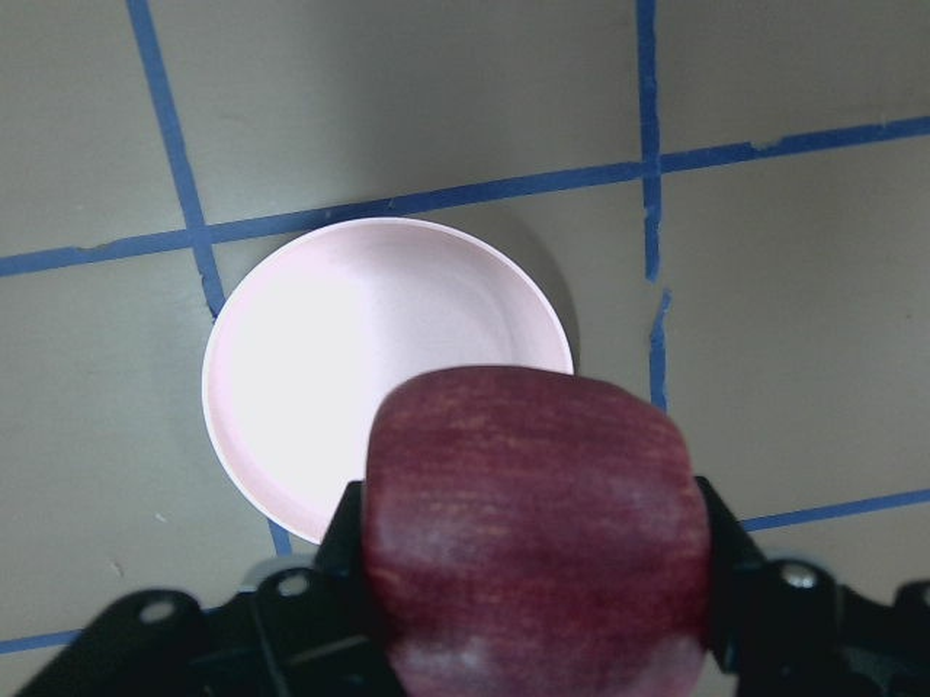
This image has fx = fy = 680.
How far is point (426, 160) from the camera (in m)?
0.349
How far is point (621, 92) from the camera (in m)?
0.344
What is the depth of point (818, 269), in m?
0.385
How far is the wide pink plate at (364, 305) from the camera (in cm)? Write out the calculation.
Physical size ≈ 18.6 cm
Edge pixels: (217, 449), (504, 257)
Apparent size = √((504 − 217)² + (449 − 257)²) = 345 px
Distance from the camera = focal length × physical size ÷ apparent size = 680 × 18.6 ÷ 345 = 36.7 cm
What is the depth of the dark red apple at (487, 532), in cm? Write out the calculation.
Physical size ≈ 6.3 cm
Edge pixels: (364, 532), (708, 532)
Apparent size = 708 − 364 = 344 px
Distance from the camera = focal length × physical size ÷ apparent size = 680 × 6.3 ÷ 344 = 12.5 cm
